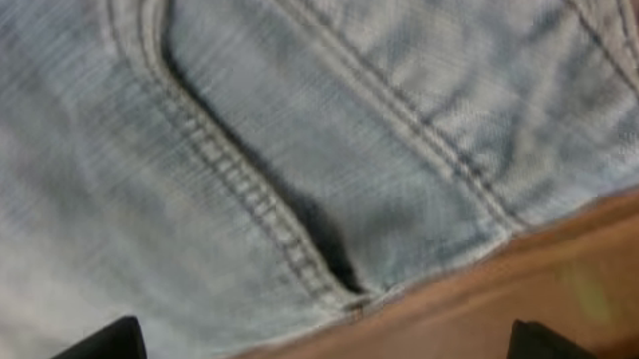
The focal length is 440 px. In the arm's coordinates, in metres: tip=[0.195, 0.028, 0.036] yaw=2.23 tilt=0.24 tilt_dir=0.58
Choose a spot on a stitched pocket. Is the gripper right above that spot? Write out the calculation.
Stitched pocket: pixel (352, 114)
Where the gripper would land: (340, 196)
Gap right in the picture ≈ 0.003 m
Gap up in the picture ≈ 0.029 m
Picture right, in the arm's axes = (cos(yaw), sin(yaw)) = (cos(2.23), sin(2.23)) = (-0.612, 0.790)
Picture up, in the arm's axes = (-sin(yaw), cos(yaw)) = (-0.790, -0.612)
Move = gap right × picture right + gap up × picture up = 0.003 × (-0.612, 0.790) + 0.029 × (-0.790, -0.612) = (-0.025, -0.015) m
Goal = tip + move = (0.195, 0.028) + (-0.025, -0.015) = (0.170, 0.013) m
Length of the move = √((-0.025)² + (-0.015)²) = 0.029 m
Lined up (within 0.02 m)? 0.029 ≥ 0.02, so no
